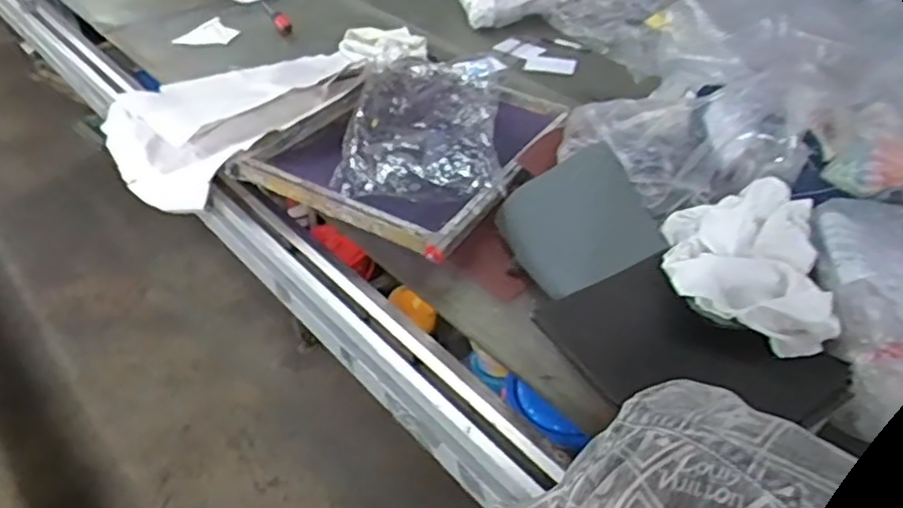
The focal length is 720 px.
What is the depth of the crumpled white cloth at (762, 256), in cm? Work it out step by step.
Edge pixels: (664, 221), (840, 332)
Physical size ≈ 25.4 cm
Apparent size = √((840 − 664)² + (332 − 221)²) = 208 px
Depth = focal length × physical size ÷ apparent size = 720 × 25.4 ÷ 208 = 87.9 cm
